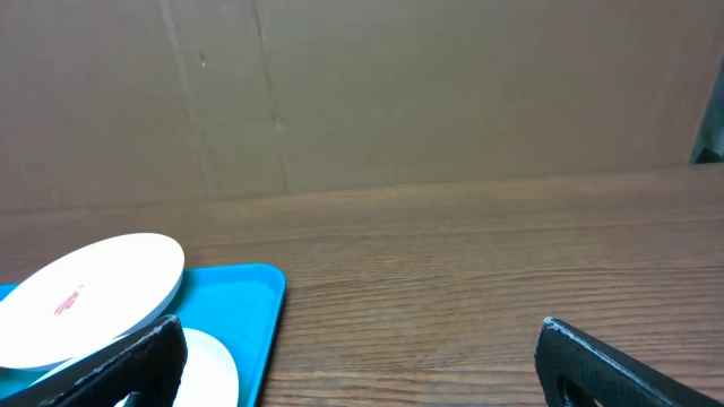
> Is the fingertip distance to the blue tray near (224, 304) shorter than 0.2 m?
no
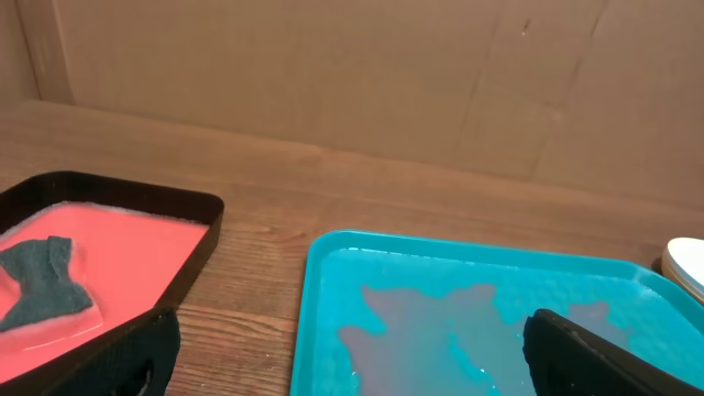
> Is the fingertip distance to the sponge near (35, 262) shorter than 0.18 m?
no
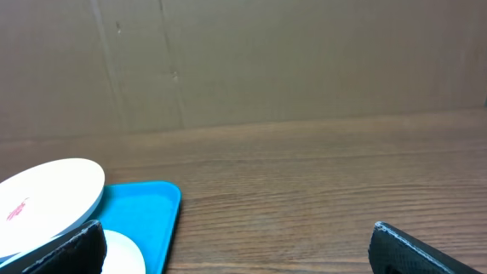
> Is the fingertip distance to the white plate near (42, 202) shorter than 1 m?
yes
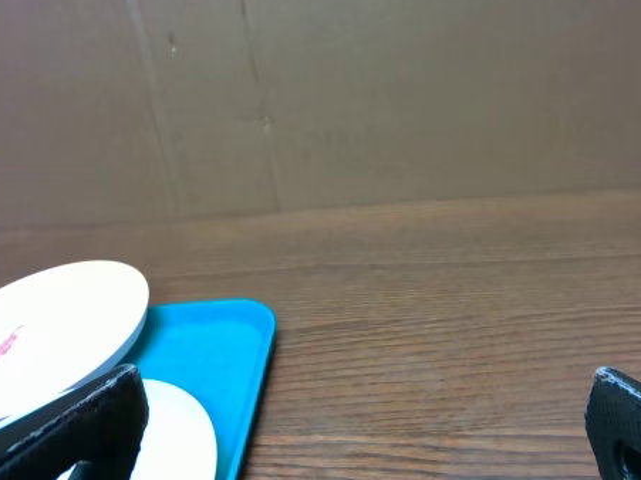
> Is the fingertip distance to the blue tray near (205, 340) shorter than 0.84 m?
yes
